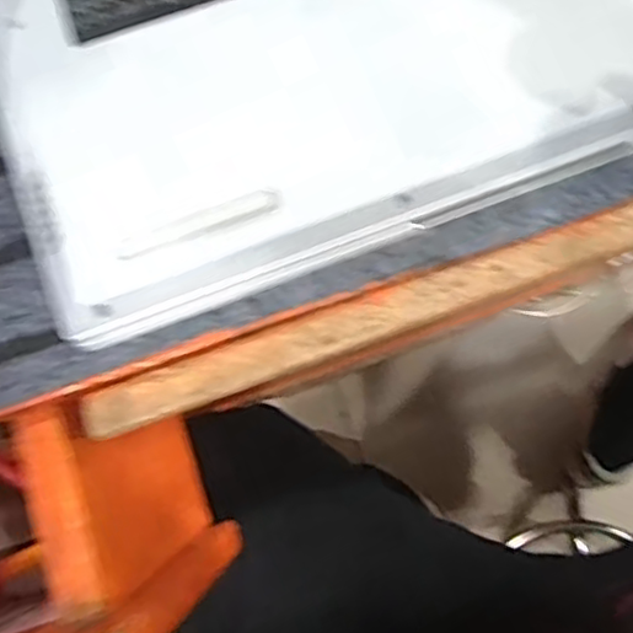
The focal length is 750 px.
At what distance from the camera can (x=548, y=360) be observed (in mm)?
1050

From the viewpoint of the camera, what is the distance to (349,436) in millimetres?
1056

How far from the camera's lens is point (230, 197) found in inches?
10.65

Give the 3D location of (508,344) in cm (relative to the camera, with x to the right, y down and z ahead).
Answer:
(26.9, 3.5, 103.1)

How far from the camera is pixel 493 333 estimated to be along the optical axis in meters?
1.05

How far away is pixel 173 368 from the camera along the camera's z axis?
11.68 inches

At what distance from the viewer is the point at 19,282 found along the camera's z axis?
302 millimetres

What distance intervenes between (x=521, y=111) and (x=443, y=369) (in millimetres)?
772

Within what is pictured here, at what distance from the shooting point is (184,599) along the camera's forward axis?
370 millimetres

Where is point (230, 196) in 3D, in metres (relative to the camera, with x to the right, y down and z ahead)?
(-0.030, -0.045, 0.270)

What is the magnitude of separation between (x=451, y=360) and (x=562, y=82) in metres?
0.78

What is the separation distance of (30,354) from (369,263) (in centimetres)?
13.1

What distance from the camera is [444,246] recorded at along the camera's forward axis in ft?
0.95

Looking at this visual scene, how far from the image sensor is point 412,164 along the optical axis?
0.27m

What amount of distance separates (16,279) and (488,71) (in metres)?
0.20

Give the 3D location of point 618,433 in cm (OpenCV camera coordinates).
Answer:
(37.1, 13.8, 90.7)

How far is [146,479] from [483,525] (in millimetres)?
707

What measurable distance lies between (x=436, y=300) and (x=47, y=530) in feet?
0.57
